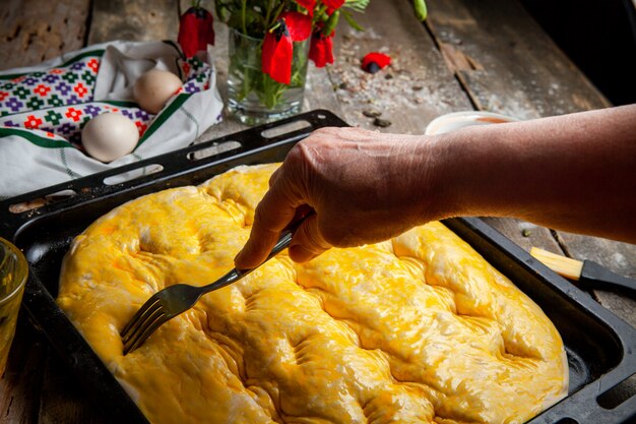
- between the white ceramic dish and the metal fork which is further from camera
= white ceramic dish
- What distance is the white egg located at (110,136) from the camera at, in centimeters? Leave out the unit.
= 93.0
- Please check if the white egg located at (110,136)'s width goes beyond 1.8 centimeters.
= yes
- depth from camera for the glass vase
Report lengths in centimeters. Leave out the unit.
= 99.7
